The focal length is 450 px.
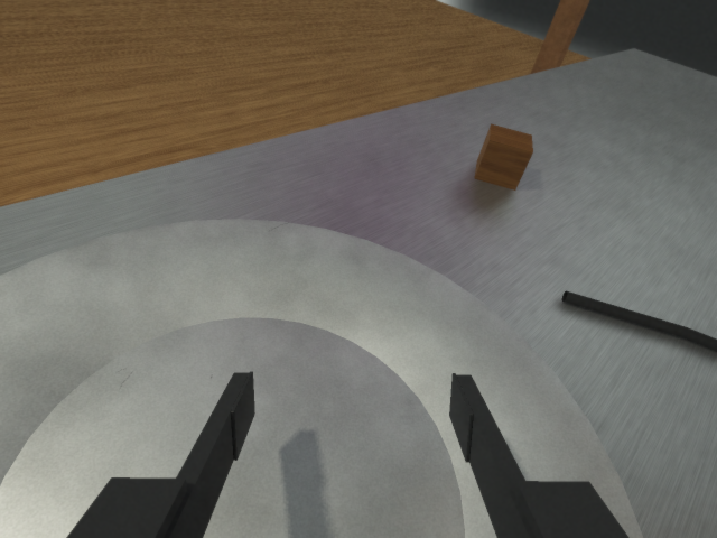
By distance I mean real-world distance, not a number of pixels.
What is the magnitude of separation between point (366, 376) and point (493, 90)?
43.4cm

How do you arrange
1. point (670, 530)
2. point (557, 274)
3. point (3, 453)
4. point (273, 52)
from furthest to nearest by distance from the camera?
1. point (273, 52)
2. point (557, 274)
3. point (670, 530)
4. point (3, 453)

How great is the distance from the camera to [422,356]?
0.195 meters

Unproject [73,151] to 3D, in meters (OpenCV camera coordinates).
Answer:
(-0.975, -0.400, 1.542)

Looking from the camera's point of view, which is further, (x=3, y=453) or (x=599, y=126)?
(x=599, y=126)

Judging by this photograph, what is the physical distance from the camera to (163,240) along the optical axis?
20.9 cm

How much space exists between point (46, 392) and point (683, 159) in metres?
0.546

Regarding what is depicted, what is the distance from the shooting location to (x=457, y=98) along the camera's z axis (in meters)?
0.472

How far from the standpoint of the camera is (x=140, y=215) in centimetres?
24.5

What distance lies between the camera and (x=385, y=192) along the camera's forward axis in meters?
0.307

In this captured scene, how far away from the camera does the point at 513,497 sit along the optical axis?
0.291ft

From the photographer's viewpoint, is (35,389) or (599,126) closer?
(35,389)

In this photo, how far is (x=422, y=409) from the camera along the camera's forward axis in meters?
0.180

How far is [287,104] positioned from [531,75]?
5.673 ft

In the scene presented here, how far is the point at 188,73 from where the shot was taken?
86.93 inches

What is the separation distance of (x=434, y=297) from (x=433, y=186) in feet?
0.437

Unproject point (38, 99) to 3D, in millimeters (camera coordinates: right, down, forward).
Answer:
(-1254, -665, 1769)
